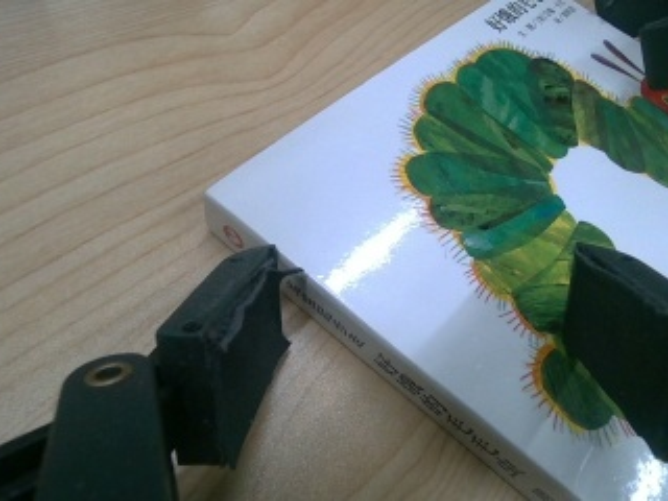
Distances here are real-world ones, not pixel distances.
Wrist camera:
Give me the direct distance from the point at 199,297 to the point at 46,151. 8.0 centimeters.
camera to the point at 527,280 longer than camera to the point at 199,297? Answer yes or no. Yes.
The point at 522,151 — depth? 12.6 centimeters.
